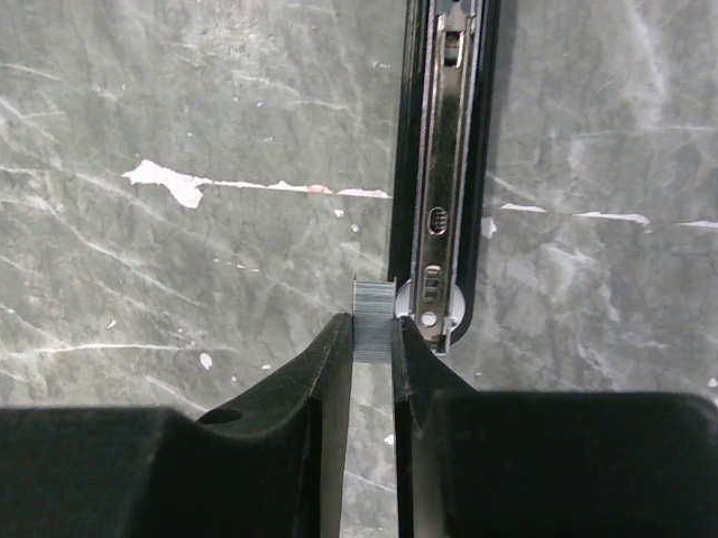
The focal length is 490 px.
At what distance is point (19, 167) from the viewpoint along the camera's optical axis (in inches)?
8.48

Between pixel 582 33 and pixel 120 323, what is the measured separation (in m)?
0.23

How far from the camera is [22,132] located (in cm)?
21.0

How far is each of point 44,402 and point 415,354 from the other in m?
0.23

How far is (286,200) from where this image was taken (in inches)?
7.97

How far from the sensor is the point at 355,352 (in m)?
0.16

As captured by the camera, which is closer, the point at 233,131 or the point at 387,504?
the point at 233,131

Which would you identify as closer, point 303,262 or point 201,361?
point 303,262

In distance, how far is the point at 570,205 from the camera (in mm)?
186

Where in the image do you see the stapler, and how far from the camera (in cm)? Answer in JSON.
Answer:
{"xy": [444, 168], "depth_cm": 16.2}

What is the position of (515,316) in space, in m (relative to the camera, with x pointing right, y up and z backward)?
(0.067, -0.020, -0.204)

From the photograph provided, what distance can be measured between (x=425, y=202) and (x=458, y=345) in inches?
2.94

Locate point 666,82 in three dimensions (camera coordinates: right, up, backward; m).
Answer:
(0.112, 0.068, -0.168)

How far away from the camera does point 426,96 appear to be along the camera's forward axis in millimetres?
155

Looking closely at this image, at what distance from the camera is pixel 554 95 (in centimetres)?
17.5

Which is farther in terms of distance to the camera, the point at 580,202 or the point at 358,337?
the point at 580,202

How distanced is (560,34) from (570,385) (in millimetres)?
144

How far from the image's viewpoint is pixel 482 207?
0.19 metres
